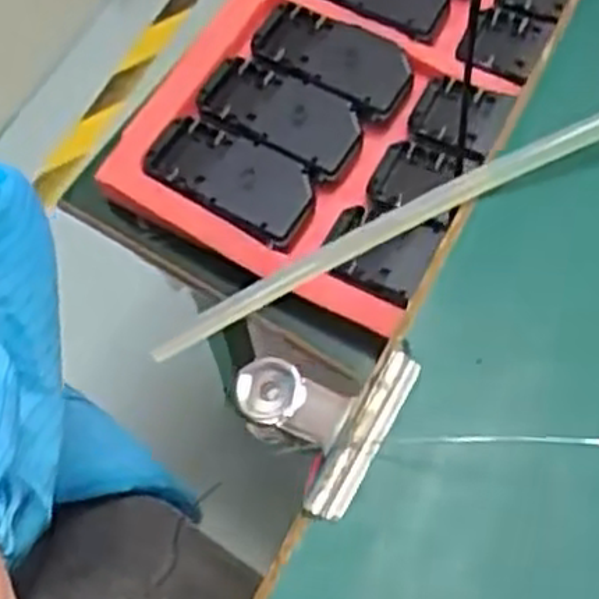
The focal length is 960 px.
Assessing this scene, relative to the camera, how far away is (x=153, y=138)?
2.143 ft

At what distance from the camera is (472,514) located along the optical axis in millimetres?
246

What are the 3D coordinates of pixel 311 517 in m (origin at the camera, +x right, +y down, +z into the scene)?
(0.003, 0.057, 0.247)

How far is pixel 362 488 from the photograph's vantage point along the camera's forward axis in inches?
9.88

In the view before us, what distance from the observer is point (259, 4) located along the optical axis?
70.9 centimetres

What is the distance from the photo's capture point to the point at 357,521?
0.815ft

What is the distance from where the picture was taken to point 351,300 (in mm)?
593

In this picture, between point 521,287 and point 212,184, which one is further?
point 212,184

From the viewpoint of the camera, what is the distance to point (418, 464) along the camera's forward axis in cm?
25.2

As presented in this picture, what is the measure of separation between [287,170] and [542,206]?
355mm

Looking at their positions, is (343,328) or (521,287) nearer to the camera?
(521,287)

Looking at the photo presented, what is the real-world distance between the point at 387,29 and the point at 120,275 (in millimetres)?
254

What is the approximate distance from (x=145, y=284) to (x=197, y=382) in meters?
0.10

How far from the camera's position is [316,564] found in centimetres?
24.4

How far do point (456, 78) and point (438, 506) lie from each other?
0.46 metres

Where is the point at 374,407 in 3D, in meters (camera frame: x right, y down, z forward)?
(0.020, 0.029, 0.257)

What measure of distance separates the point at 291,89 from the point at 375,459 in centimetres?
44.7

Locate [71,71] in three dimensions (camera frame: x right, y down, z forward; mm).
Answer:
(-336, -337, 1452)

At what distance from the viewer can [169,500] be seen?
0.46 metres

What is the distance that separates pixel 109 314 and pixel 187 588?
1.153 ft
